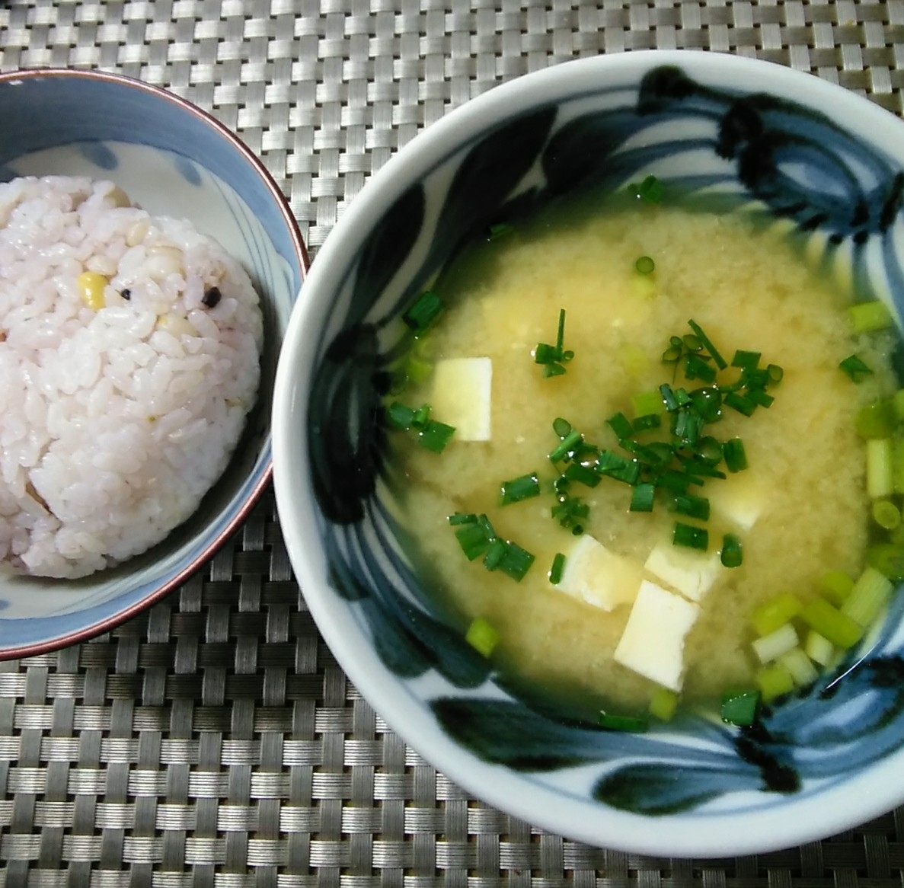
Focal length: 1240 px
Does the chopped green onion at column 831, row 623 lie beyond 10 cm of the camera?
Yes
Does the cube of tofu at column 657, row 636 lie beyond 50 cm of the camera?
No
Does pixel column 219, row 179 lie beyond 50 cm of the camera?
No
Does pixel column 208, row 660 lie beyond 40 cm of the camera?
No
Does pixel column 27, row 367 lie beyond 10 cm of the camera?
Yes
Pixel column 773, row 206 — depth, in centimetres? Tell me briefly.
The range from the camera to pixel column 773, row 206 is 21.9 cm.
